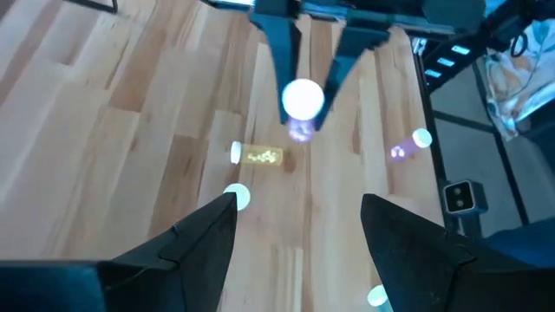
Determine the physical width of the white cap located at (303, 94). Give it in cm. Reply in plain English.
The true width of the white cap located at (303, 94) is 2.8 cm.
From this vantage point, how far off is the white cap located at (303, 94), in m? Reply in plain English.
In camera coordinates, the white cap located at (303, 94) has a depth of 0.183 m.
